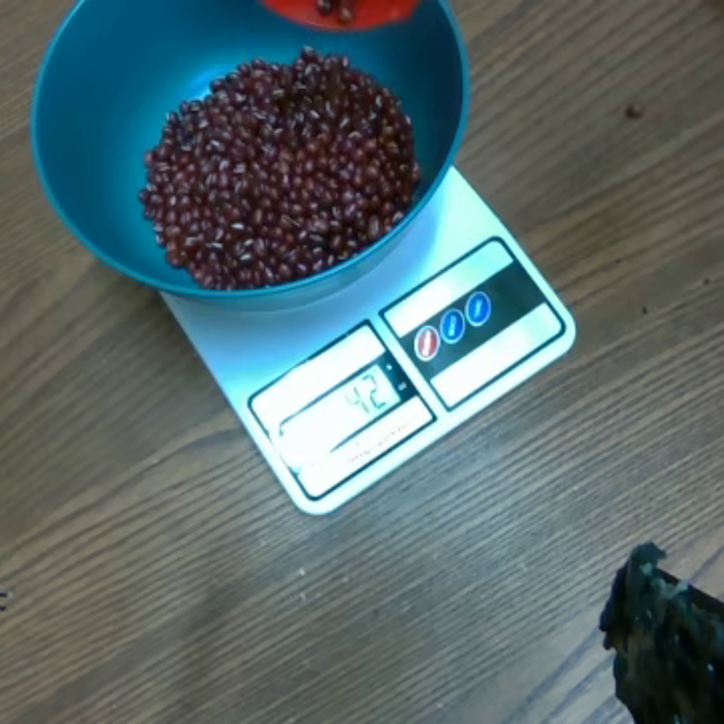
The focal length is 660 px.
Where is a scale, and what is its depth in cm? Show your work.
Position in the image: (352, 373)
Endpoints: (236, 410), (509, 235)
Span in the image = sqrt((509 - 236)^2 + (410 - 235)^2) = 324 px
Real span ≈ 15.1 cm
Depth = focal length * real span / span in the image = 660 * 15.1 / 324 = 30.8 cm
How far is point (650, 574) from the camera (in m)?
0.089
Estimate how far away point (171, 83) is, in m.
0.312
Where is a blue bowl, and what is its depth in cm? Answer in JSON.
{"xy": [137, 53], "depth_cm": 29.3}
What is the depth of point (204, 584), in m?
0.300
